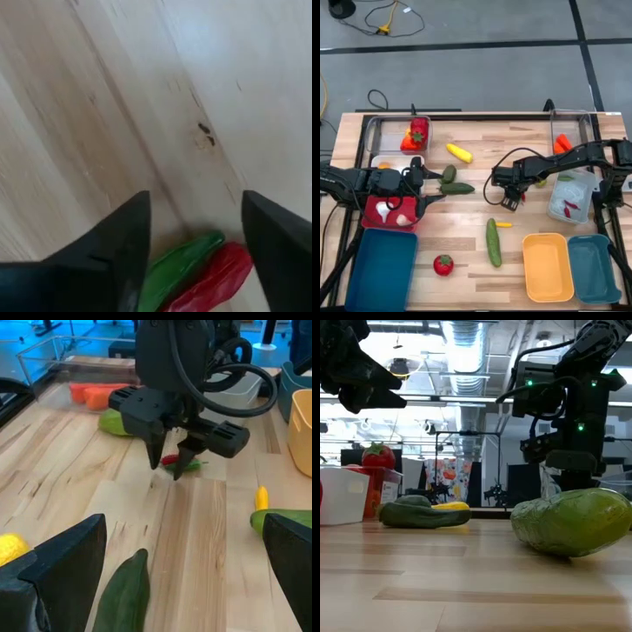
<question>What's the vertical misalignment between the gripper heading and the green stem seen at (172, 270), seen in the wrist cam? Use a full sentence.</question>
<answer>The up/down move of the end effector in its own frame that lines it up with the green stem seen at (172, 270) is 27 mm down.</answer>
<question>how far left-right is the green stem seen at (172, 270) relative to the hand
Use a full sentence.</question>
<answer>Measured sideways from the fingers, the position of the green stem seen at (172, 270) is 10 mm to the left.</answer>
